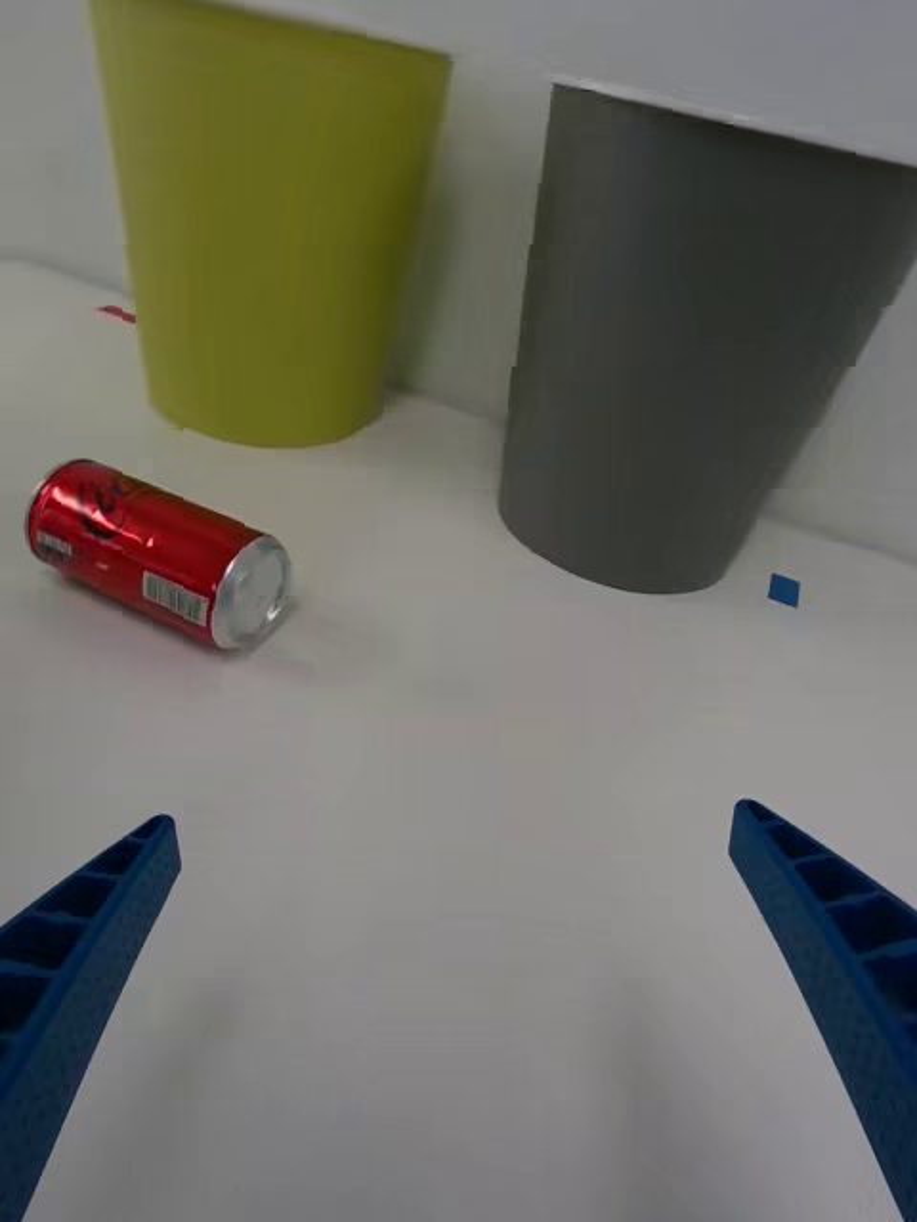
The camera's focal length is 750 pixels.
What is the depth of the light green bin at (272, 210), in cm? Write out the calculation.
Physical size ~ 22.6 cm
Opposite edges: (194, 427), (274, 17)
Size in the image = sqrt((274 - 194)**2 + (427 - 17)**2) = 418 px
Depth = focal length * physical size / size in the image = 750 * 22.6 / 418 = 40.6 cm
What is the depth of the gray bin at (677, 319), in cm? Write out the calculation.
Physical size ~ 22.5 cm
Opposite edges: (631, 588), (745, 128)
Size in the image = sqrt((745 - 631)**2 + (588 - 128)**2) = 474 px
Depth = focal length * physical size / size in the image = 750 * 22.5 / 474 = 35.6 cm
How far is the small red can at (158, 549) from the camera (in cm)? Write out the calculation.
Physical size ~ 5.1 cm
Opposite edges: (132, 608), (182, 498)
Size in the image = sqrt((182 - 132)**2 + (608 - 498)**2) = 121 px
Depth = focal length * physical size / size in the image = 750 * 5.1 / 121 = 31.6 cm
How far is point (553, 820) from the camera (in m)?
0.29
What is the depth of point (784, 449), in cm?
38.8
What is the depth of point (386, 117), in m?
0.38
